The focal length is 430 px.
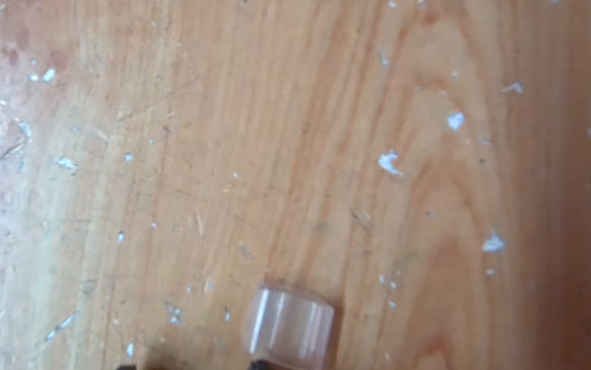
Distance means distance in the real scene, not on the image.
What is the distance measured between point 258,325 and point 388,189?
4.3 cm

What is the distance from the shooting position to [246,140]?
10.5 centimetres

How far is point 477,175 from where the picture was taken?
112mm

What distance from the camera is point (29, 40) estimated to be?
97 mm

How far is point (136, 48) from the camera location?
0.101m

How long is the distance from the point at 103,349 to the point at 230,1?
3.39 inches

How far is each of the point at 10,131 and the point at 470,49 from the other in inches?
4.55

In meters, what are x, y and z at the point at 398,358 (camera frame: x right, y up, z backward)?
(0.022, -0.036, -0.109)

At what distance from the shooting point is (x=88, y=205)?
9.8cm

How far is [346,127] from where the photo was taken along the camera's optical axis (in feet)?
0.355

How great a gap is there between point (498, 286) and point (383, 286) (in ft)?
0.083

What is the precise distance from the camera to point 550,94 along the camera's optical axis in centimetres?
11.5

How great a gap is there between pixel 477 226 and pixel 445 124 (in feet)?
0.075

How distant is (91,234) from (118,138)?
0.023 metres

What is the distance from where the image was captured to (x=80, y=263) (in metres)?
0.098

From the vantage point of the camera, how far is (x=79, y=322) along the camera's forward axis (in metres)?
0.098

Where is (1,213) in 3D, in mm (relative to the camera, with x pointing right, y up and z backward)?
(-74, -7, -95)

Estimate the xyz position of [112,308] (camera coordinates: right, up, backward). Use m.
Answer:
(-0.044, -0.028, -0.099)
